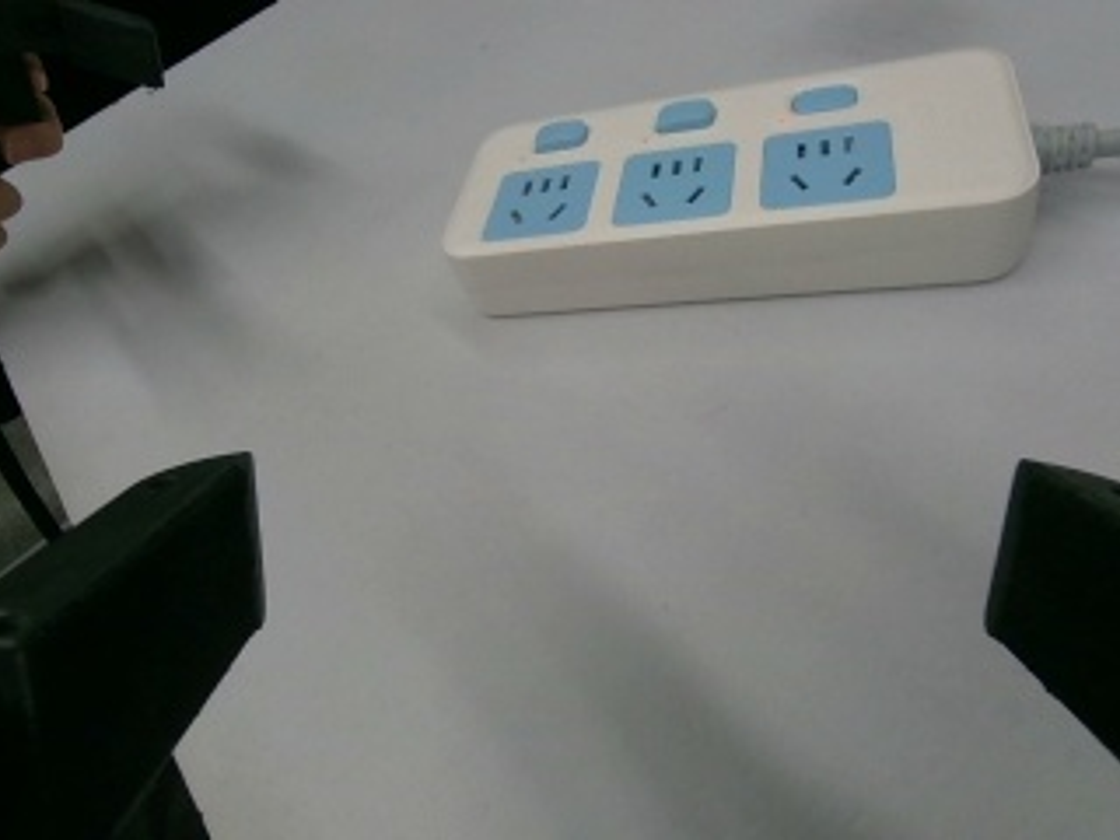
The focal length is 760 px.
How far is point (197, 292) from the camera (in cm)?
32.9
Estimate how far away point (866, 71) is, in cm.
23.0
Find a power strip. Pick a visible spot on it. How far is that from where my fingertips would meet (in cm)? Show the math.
Where the fingertips would meet: at (605, 464), depth ≈ 11.2 cm
Power strip: at (838, 183), depth ≈ 20.3 cm
Ahead = object depth − fingertip depth = 20.3 − 11.2 = 9.1 cm
Right of the fingertips ≈ 7.0 cm
Down from the fingertips ≈ -7.0 cm
Distance = √(ahead² + right² + down²) = √(9.1² + 7.0² + (-7.0)²) = 13.4 cm
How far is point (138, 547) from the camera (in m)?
0.07
